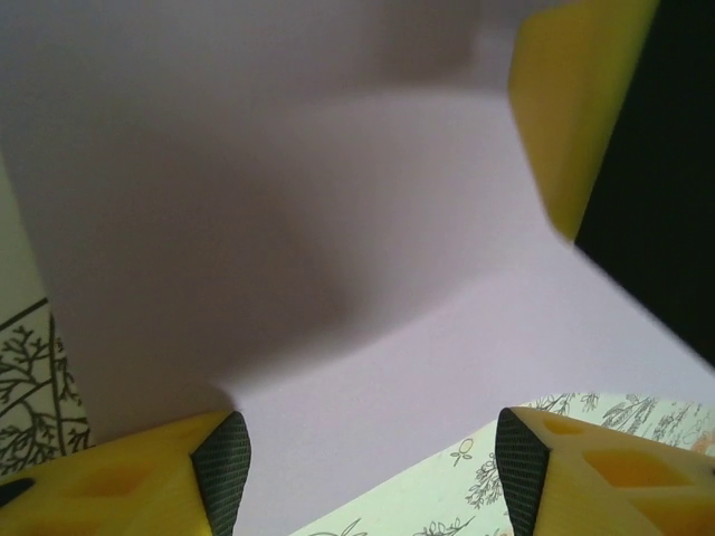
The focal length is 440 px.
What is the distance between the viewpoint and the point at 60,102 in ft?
0.207

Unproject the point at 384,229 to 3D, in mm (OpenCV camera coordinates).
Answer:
(5, -9, 101)

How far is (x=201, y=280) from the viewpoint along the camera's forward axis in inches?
3.20

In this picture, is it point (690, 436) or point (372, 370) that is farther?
point (690, 436)

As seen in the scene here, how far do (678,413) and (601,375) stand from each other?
11.4 centimetres

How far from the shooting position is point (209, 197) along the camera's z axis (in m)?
0.078

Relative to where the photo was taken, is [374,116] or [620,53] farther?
[374,116]

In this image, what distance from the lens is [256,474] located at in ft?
0.327

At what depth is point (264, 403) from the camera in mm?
96

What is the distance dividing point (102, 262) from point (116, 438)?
0.034m

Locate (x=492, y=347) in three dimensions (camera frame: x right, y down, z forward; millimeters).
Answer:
(41, 25, 135)

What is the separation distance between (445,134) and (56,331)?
0.287ft

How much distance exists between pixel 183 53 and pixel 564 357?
155 millimetres

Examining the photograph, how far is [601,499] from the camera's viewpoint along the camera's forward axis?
0.057 meters

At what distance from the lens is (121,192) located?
7.0cm

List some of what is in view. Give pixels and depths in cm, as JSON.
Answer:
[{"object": "floral table", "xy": [447, 497], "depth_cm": 14.4}, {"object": "paper", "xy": [335, 279], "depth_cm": 9.7}]

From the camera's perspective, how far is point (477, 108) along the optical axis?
0.348ft

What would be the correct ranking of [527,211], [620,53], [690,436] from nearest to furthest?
1. [620,53]
2. [527,211]
3. [690,436]
